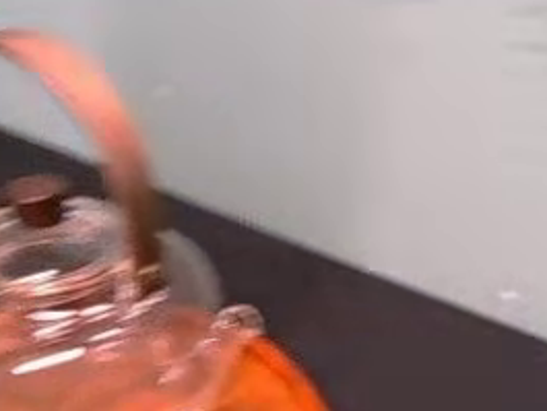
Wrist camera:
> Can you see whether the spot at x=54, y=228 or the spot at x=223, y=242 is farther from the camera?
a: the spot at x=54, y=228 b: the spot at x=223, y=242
b
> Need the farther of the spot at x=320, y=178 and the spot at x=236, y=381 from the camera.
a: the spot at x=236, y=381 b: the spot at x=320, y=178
b
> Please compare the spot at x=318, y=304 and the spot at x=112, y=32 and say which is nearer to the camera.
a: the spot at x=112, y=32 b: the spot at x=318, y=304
b
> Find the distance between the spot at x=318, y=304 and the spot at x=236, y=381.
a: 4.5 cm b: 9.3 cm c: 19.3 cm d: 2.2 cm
b
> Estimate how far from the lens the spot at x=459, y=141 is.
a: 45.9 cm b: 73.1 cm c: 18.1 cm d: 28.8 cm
a
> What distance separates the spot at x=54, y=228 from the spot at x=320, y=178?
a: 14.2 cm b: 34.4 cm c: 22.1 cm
c
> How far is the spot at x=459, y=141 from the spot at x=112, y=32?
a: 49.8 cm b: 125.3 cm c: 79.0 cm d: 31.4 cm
d
